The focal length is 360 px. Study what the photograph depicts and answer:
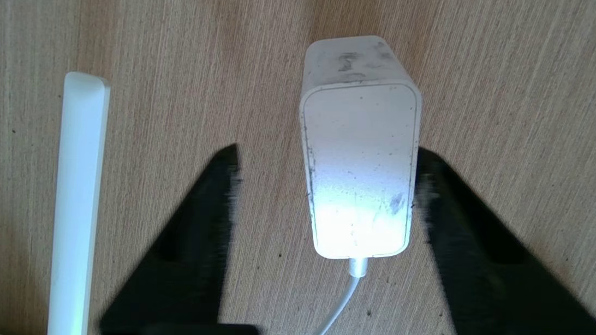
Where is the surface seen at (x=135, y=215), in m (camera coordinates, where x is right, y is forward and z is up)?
(-0.075, 0.161, -0.022)

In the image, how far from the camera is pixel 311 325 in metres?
0.17

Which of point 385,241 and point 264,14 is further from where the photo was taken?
point 264,14

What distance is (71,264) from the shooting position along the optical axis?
0.492 ft

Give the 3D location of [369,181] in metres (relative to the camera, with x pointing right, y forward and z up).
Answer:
(0.019, 0.095, -0.004)

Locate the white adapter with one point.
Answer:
(361,156)

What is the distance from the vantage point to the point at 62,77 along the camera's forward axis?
0.15 metres

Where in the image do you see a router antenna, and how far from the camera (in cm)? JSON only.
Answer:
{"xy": [77, 210], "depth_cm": 14.7}

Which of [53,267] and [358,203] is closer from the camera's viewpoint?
[358,203]

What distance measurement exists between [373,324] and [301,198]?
7.0 cm

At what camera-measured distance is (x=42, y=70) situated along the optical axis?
0.15 m

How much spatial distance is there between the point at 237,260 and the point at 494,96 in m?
0.13

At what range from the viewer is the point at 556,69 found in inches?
5.46

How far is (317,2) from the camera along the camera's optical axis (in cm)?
13.9

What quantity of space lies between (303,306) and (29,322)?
13.9cm

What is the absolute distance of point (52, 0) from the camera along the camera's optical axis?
0.14m

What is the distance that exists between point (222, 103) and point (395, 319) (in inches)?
4.94

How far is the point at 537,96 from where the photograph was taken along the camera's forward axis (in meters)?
0.14

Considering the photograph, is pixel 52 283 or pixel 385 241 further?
pixel 52 283
